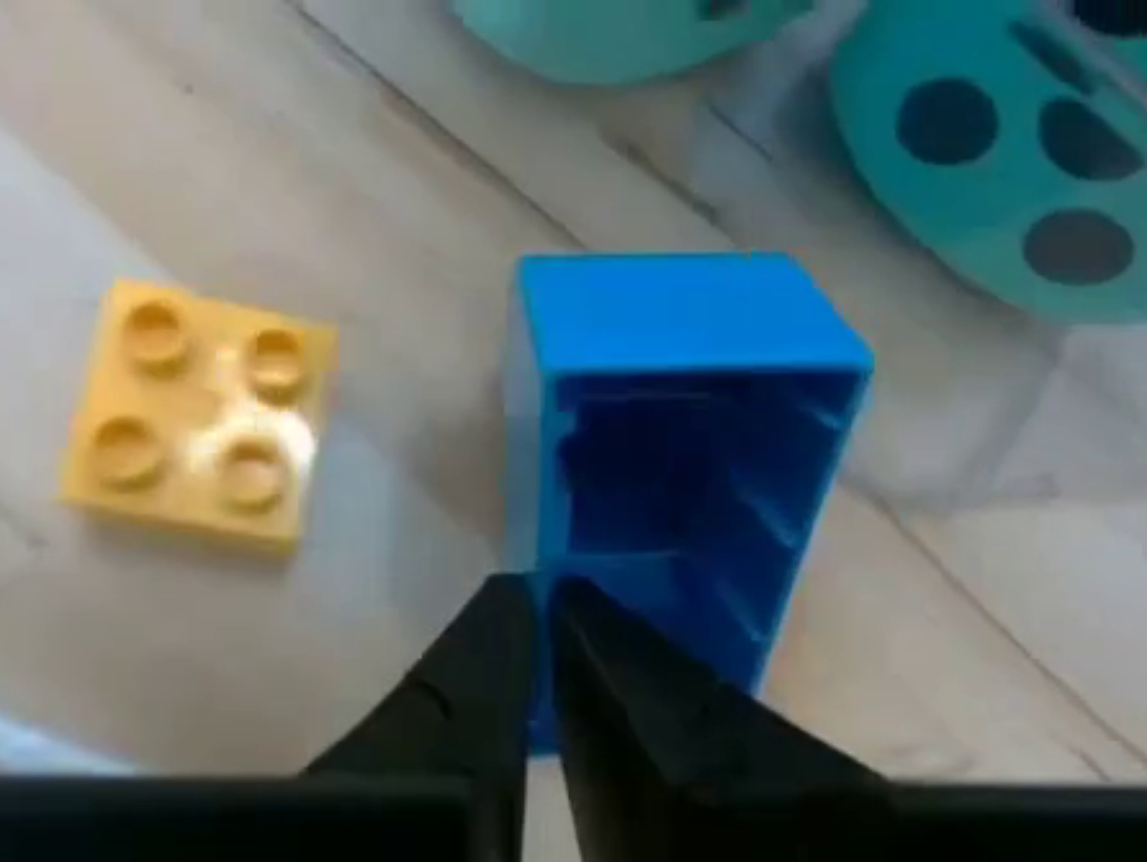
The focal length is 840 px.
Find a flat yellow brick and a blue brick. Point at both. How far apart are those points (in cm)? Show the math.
Flat yellow brick: at (201, 412), depth ≈ 11.1 cm
Blue brick: at (685, 425), depth ≈ 12.5 cm
Offset in the image plane ≈ 6.8 cm
Depth offset = 12.5 − 11.1 = 1.4 cm
Straight-line distance = √(offset in the image plane² + depth offset²) = √(6.8² + 1.4²) = 6.9 cm
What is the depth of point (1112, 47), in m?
0.117
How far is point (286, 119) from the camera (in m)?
0.146
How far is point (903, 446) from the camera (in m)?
0.162
